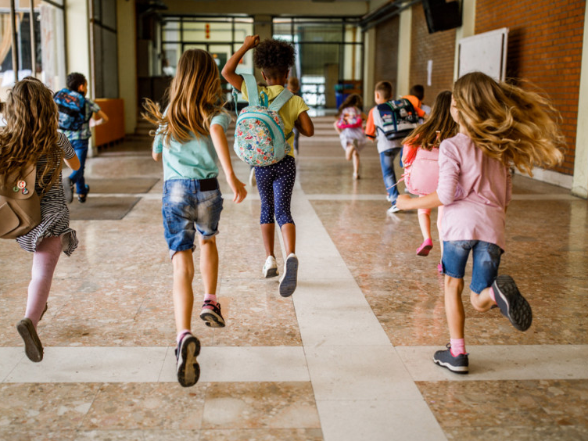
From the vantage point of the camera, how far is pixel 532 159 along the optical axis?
2.91m

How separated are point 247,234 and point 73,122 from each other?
8.73 feet

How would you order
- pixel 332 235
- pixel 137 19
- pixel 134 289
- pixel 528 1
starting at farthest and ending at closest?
pixel 137 19 > pixel 528 1 > pixel 332 235 > pixel 134 289

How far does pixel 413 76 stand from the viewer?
17751 mm

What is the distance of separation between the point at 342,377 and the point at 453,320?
56 cm

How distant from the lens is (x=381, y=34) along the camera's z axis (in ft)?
71.2

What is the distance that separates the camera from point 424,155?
14.1 feet

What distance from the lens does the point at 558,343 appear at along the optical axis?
11.1 feet

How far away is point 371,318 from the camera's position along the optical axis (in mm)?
3738

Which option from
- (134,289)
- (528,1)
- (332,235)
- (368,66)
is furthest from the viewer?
(368,66)

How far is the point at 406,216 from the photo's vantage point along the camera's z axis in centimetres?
697

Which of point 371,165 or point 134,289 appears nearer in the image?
point 134,289

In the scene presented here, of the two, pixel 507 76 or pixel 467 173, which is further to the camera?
pixel 507 76

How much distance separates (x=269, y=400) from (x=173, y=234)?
2.79ft

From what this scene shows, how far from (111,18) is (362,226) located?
12899mm

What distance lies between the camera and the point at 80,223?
6430 millimetres

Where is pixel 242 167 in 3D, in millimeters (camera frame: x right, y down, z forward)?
(-886, -912, 11459)

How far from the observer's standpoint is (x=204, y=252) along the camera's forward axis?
3174mm

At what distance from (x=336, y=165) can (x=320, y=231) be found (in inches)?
223

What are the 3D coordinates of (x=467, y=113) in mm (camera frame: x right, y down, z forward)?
(750, -461, 2889)

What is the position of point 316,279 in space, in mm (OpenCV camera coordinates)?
(150, 400, 4524)

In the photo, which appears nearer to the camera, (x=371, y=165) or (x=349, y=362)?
(x=349, y=362)

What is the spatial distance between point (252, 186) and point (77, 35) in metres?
6.26
